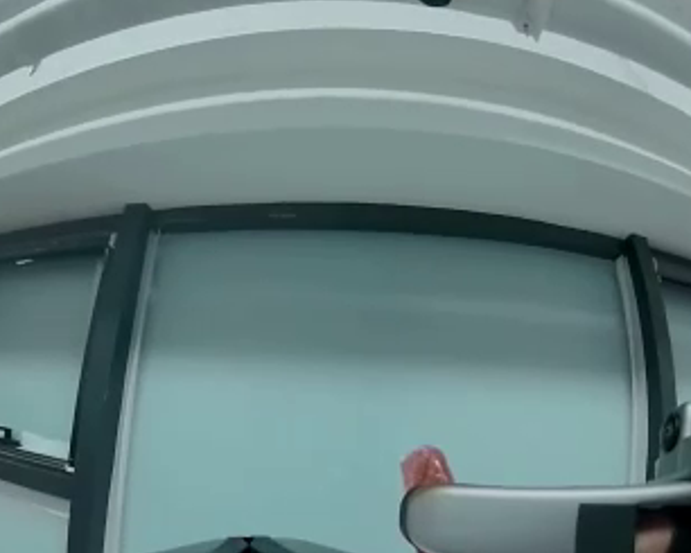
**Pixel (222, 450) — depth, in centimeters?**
77.6 cm

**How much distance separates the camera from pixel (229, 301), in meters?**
0.971 m

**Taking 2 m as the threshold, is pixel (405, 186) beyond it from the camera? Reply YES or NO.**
NO

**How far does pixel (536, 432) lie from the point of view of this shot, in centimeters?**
86.7 cm

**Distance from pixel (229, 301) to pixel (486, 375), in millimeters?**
761 mm

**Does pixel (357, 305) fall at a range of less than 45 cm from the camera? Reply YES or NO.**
NO

